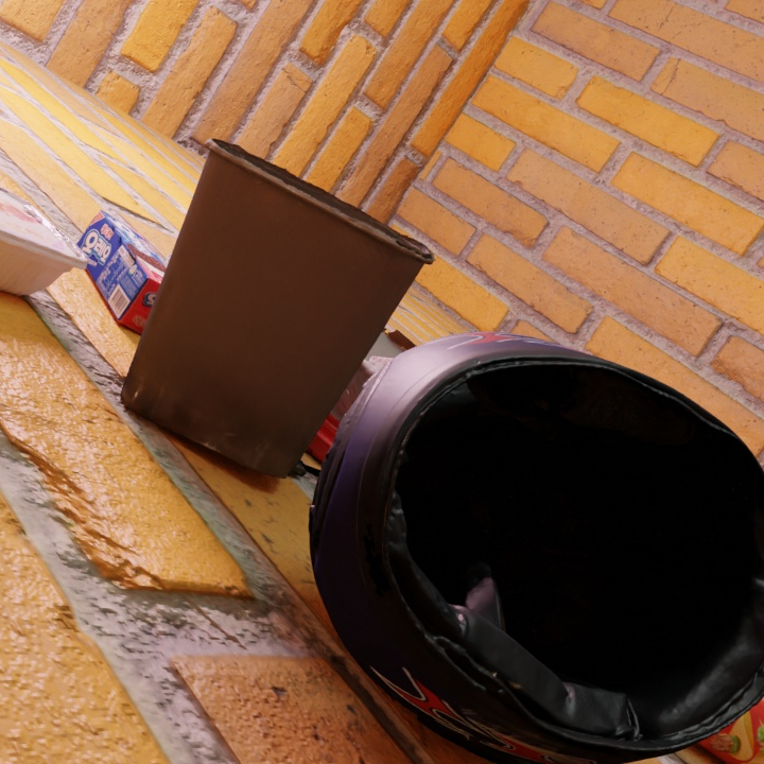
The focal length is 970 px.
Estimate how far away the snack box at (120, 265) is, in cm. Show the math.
Edges: (77, 240), (155, 301)
True span ≈ 10.3 cm
Apparent span = √((155 - 77)² + (301 - 240)²) = 99 px
Depth = focal length × true span / apparent span = 970 × 10.3 / 99 = 100.9 cm
